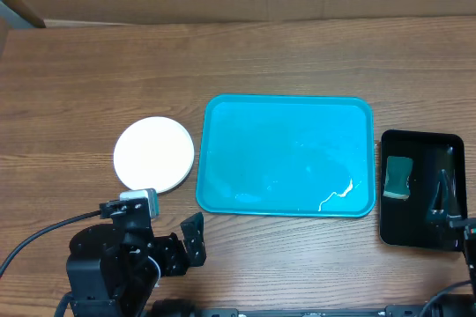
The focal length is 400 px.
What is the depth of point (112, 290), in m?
0.43
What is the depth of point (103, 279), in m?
0.42
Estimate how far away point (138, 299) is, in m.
0.48
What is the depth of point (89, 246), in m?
0.43
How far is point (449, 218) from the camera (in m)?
0.55
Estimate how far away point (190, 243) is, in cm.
56.0
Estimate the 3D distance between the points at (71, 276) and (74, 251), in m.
0.03
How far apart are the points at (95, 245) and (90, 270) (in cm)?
2.9
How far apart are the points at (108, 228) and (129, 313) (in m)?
0.10
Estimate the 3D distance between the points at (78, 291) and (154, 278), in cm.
11.0
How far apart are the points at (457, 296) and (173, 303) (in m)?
0.50
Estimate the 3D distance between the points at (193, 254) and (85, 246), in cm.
16.9
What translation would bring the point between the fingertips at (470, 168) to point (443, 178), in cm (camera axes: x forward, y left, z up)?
-2.0, 4.8, -1.4
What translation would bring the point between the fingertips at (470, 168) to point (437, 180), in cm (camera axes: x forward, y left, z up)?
-0.4, 5.1, -1.8
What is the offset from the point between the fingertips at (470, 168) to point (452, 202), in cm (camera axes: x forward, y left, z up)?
-4.2, 4.5, -4.6
